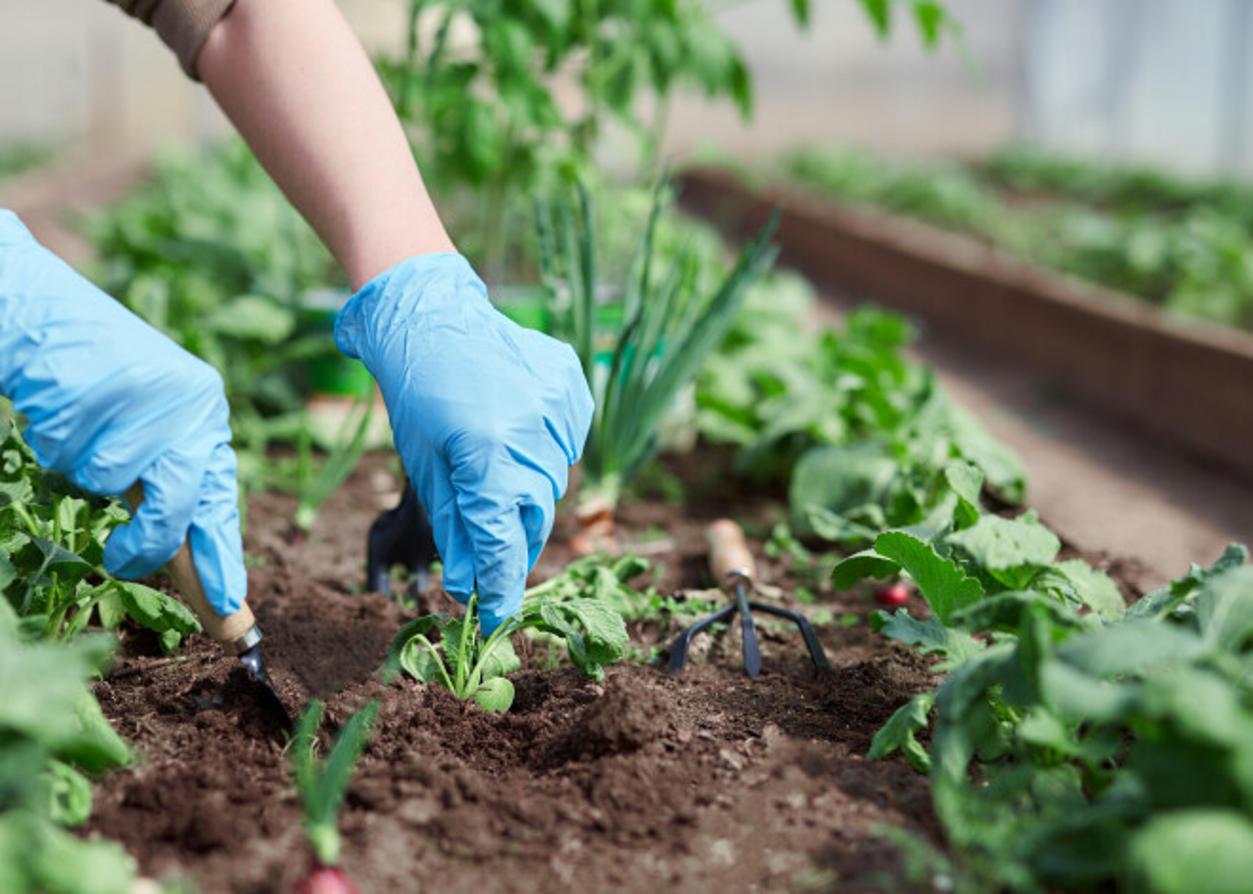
(1) Is it the case that the young plant in soil @ (638, 340) is closer to the camera than the small plant sprout @ (496, 651)?
Solution: no
(2) Work out how far the gardening tool @ (221, 625) is from the camera's viewpoint.
Solution: 79.3 centimetres
(3) So how far away from us is the blue nitrile glove @ (471, 420) in this picture?
Solution: 82.4 centimetres
(4) distance from the point at (325, 181) to the small plant sprout @ (496, 651)?
Solution: 26.5 centimetres
(5) how far is it the blue nitrile glove @ (471, 420) to the young plant in soil @ (638, 340)
Solution: 29.4 centimetres
(6) Check which of the point at (897, 763) and the point at (198, 54) is farther from the camera.
Solution: the point at (198, 54)
